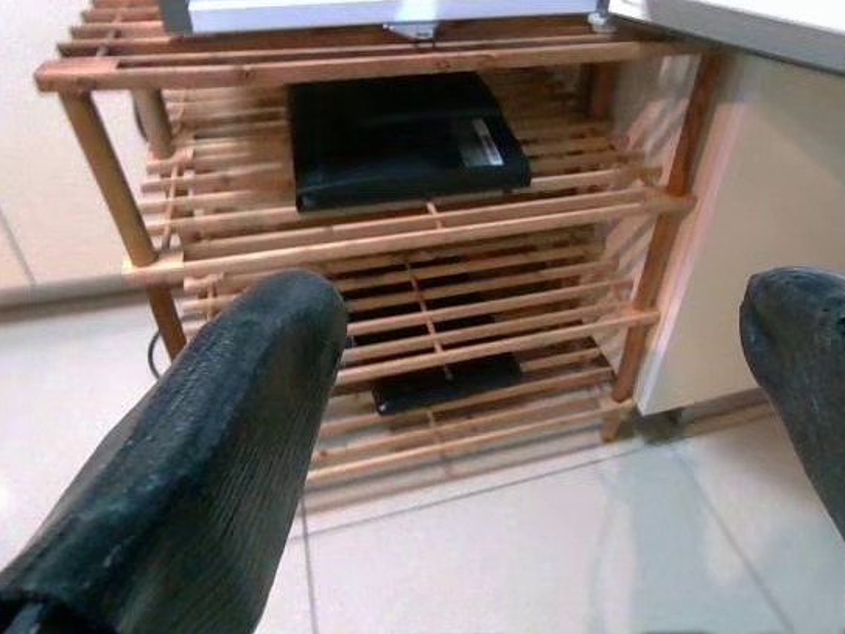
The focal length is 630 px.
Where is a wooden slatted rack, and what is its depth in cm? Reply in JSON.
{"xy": [514, 260], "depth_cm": 90.9}
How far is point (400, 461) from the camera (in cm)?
88.1
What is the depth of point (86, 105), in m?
0.48
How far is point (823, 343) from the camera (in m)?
0.08
